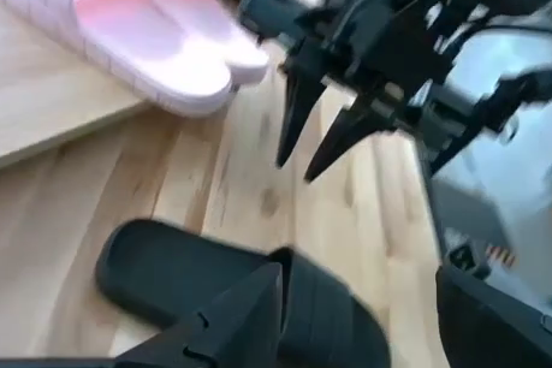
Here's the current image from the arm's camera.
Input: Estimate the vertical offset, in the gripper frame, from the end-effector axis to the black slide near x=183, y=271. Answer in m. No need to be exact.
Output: 0.09 m down.
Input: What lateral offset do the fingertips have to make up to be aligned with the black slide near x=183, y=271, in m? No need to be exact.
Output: 0.13 m left.
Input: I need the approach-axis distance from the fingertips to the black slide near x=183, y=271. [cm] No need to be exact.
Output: Approx. 18 cm.
